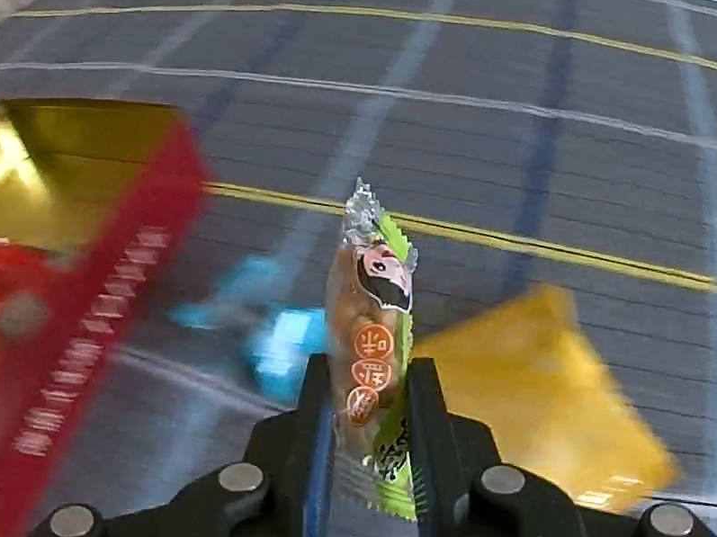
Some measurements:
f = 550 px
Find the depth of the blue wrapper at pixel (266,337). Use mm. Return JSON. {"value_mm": 205}
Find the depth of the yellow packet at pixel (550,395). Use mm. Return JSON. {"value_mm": 181}
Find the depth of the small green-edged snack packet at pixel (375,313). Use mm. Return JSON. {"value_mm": 119}
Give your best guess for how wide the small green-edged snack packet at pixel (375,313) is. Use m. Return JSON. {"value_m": 0.018}
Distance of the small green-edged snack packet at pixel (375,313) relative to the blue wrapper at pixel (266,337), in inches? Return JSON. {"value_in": 3.9}
